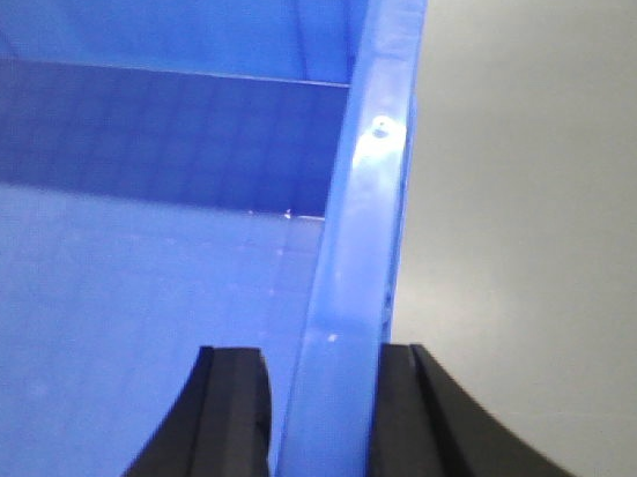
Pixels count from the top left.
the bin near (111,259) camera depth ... 0.292m
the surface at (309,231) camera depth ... 0.301m
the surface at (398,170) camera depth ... 0.110m
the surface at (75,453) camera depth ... 0.272m
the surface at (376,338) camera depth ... 0.108m
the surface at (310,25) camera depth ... 0.294m
